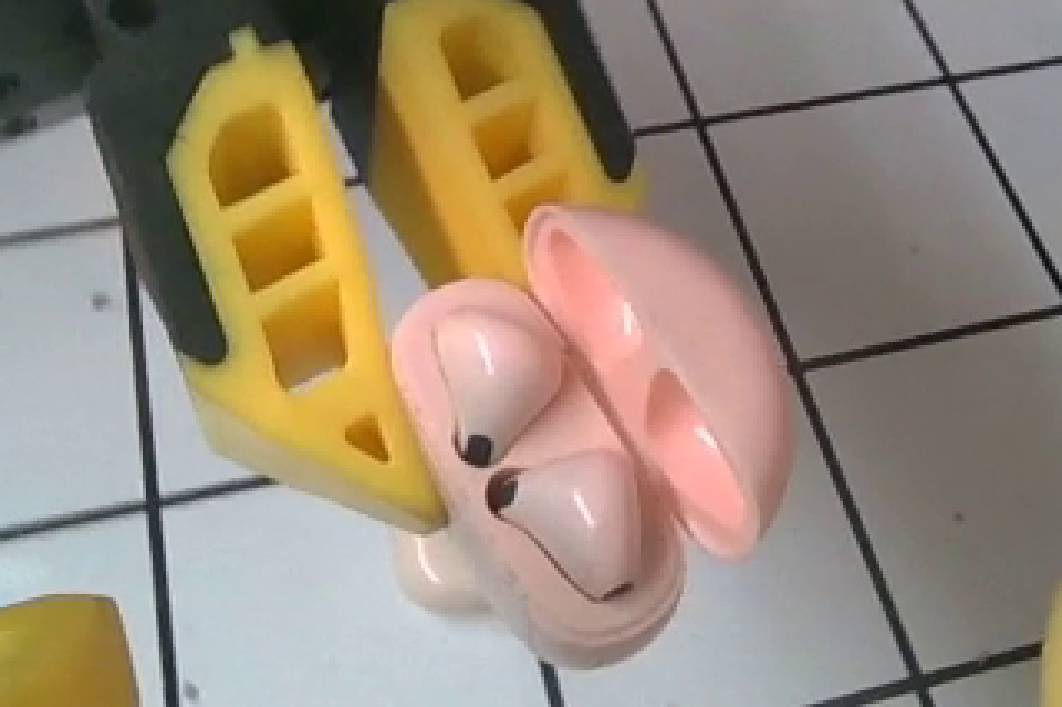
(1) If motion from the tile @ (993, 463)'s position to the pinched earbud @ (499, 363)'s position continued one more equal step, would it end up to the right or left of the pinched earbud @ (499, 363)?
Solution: Left
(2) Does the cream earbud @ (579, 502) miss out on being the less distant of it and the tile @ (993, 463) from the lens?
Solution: No
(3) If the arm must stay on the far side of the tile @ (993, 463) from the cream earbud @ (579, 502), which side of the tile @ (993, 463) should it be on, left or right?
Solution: Right
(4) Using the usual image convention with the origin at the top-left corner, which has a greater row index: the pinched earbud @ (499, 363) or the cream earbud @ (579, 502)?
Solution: The cream earbud
